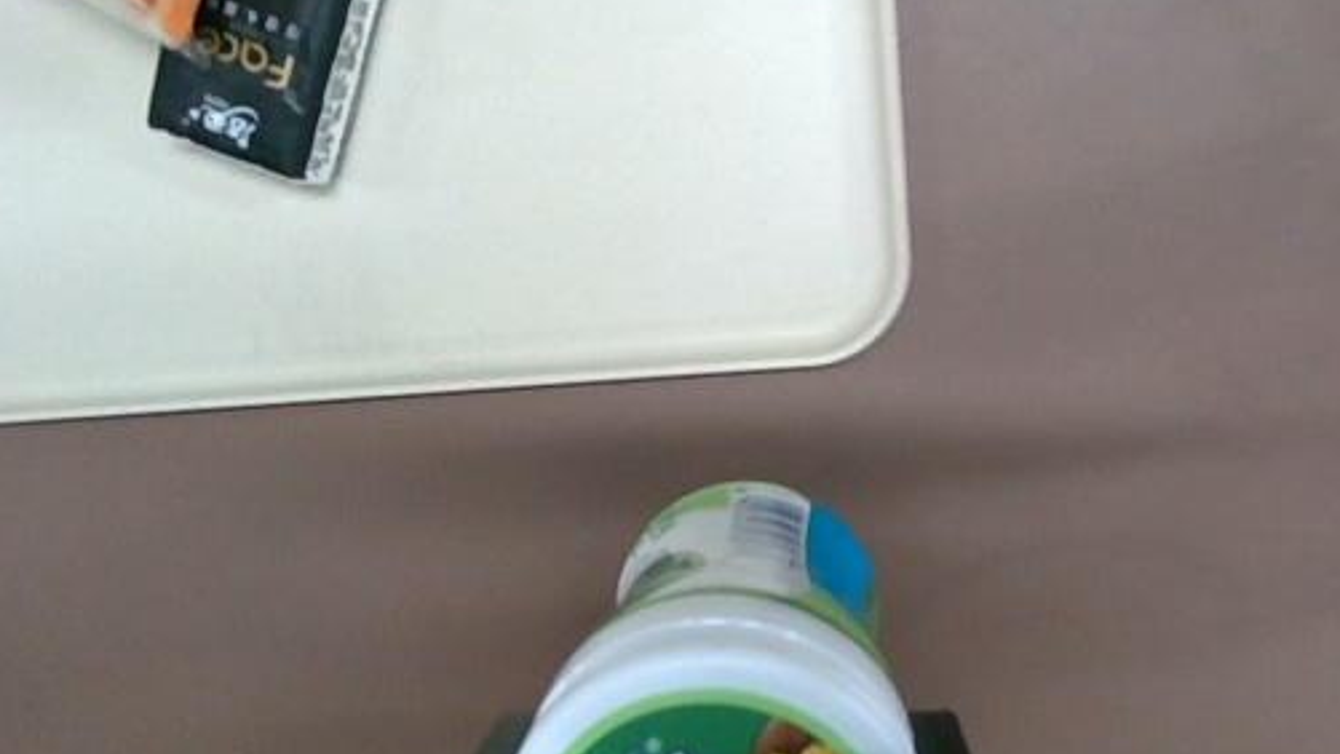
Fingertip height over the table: 8 inches.
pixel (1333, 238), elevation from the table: 0 inches.
